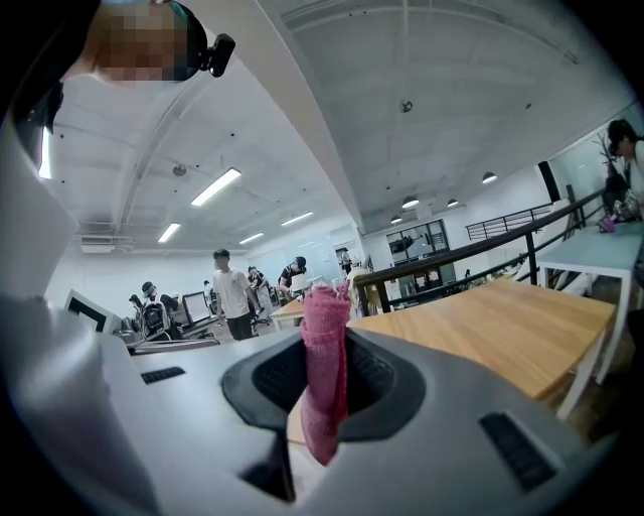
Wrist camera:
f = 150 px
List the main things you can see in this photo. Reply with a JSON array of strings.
["rolled cloth", "gripper", "wooden table", "railing", "people", "ceiling lights", "white-topped table"]

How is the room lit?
Brightly, by ceiling lights

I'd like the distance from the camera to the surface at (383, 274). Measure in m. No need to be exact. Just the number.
1.0

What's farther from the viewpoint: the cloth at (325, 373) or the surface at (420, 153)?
surface at (420, 153)

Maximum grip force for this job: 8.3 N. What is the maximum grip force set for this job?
The maximum grip force is 8.3 N.

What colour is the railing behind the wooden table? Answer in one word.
Black

